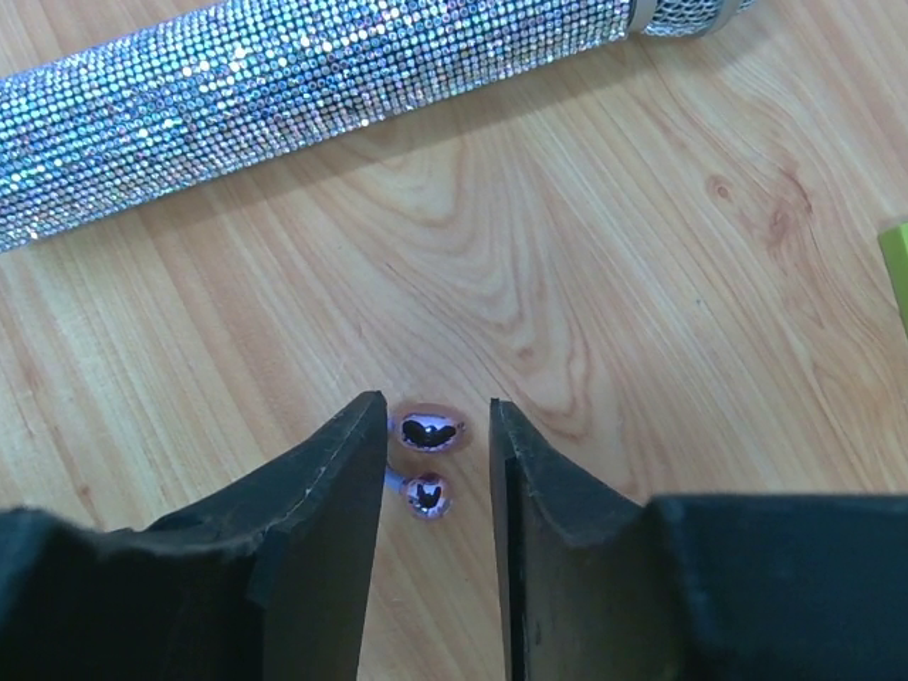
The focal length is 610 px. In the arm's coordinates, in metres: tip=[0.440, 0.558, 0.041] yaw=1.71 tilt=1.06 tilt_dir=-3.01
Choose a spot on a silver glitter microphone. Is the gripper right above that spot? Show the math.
Silver glitter microphone: at (216, 91)
Going straight down, the gripper lands at: (438, 414)
Error right in the image ≈ -0.051 m
Error up in the image ≈ 0.075 m
Image right, in the arm's axes = (cos(yaw), sin(yaw)) = (cos(1.71), sin(1.71)) = (-0.139, 0.990)
Image up, in the arm's axes = (-sin(yaw), cos(yaw)) = (-0.990, -0.139)
Move = error right × image right + error up × image up = -0.051 × (-0.139, 0.990) + 0.075 × (-0.990, -0.139) = (-0.067, -0.061) m
New position = tip + move = (0.440, 0.558) + (-0.067, -0.061) = (0.373, 0.497) m
Distance to move = √((-0.067)² + (-0.061)²) = 0.091 m
Lined up (within 0.02 m)? 0.091 ≥ 0.02, so no
